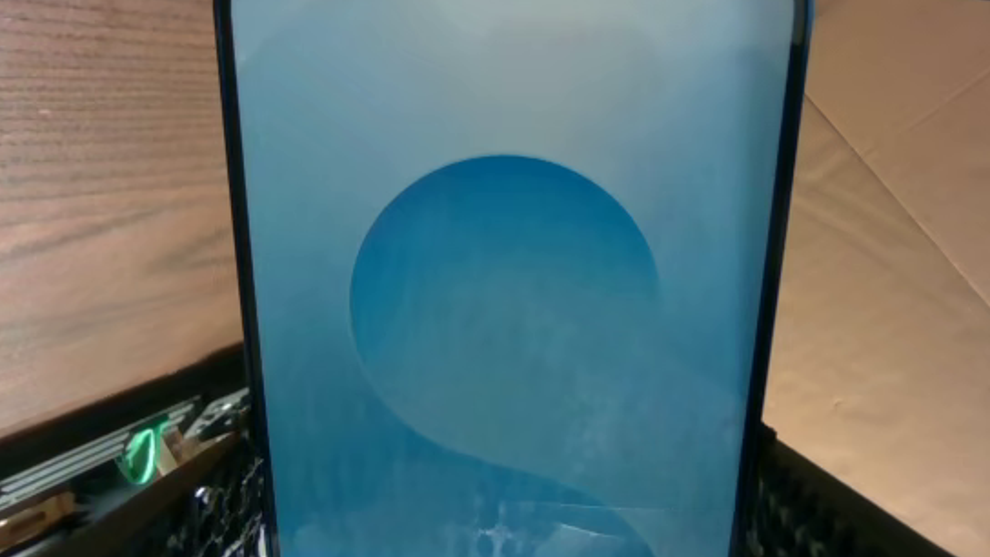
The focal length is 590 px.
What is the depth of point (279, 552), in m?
0.09
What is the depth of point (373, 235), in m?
0.08
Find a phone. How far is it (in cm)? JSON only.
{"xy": [510, 275], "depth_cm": 7.8}
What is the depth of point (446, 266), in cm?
7.8
